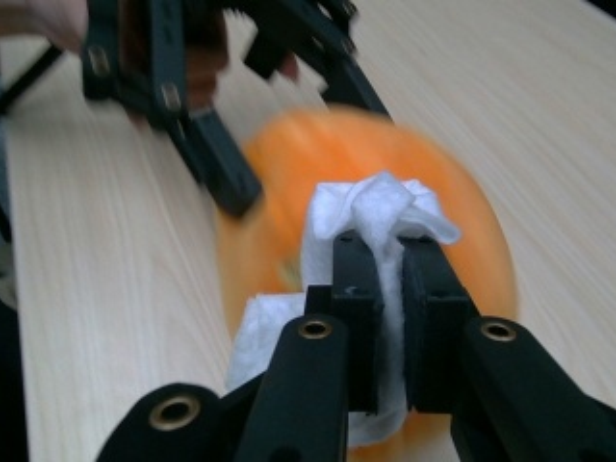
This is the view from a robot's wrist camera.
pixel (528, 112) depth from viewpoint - 13.3 inches.
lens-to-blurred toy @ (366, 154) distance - 4.6 inches.
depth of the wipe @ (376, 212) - 3.6 inches.
